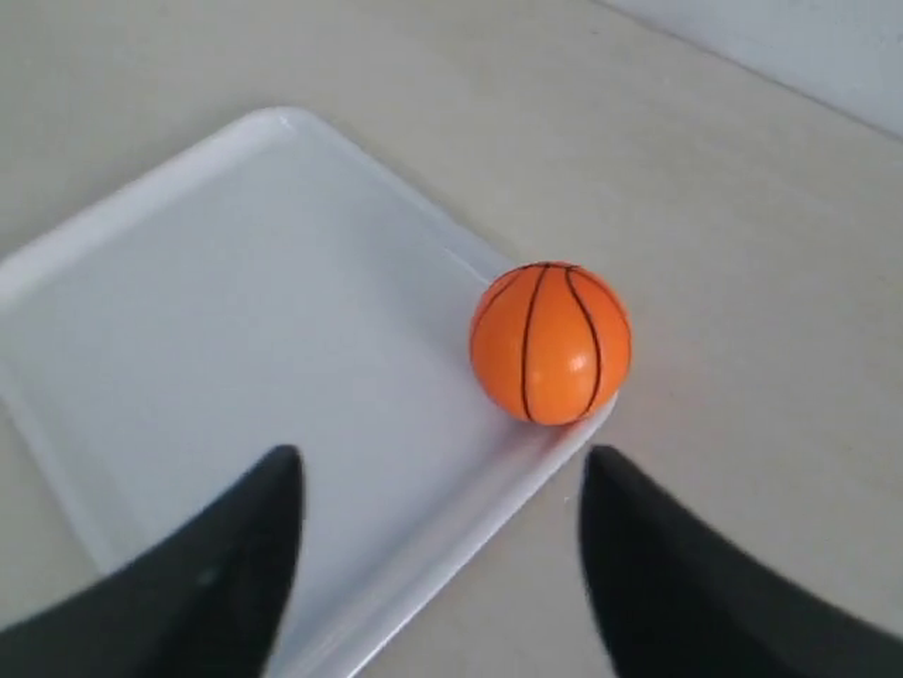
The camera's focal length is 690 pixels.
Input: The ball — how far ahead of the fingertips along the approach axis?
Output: 0.102 meters
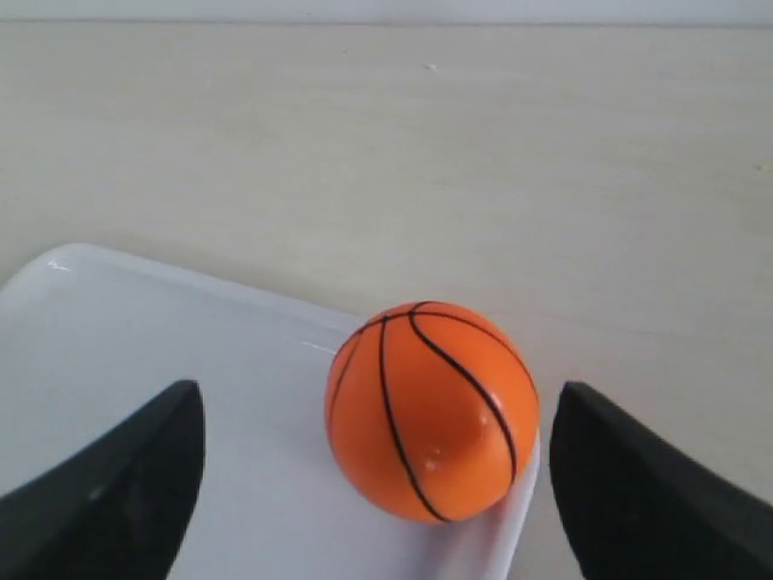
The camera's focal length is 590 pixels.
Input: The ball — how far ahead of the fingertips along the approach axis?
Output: 0.011 meters
